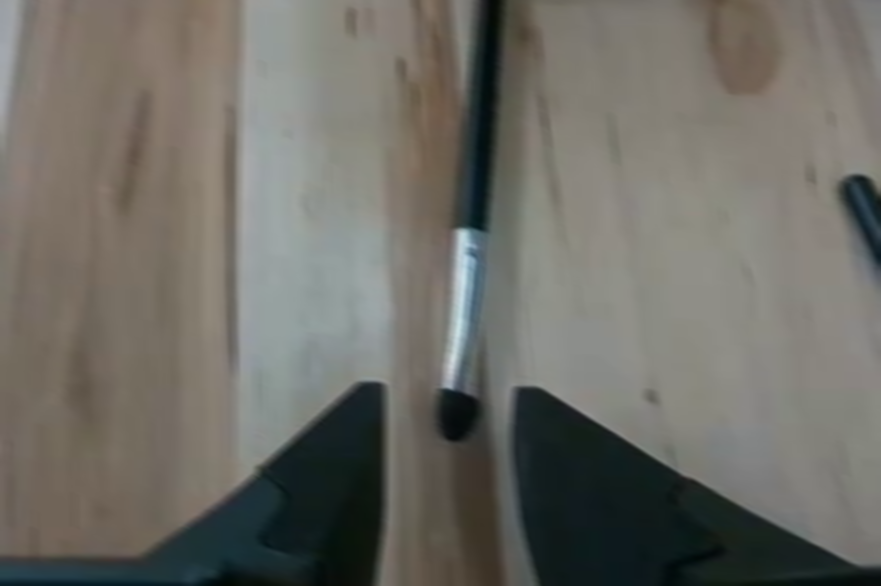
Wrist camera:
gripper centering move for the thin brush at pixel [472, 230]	right 4 mm and up 22 mm
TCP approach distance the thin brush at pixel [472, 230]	33 mm
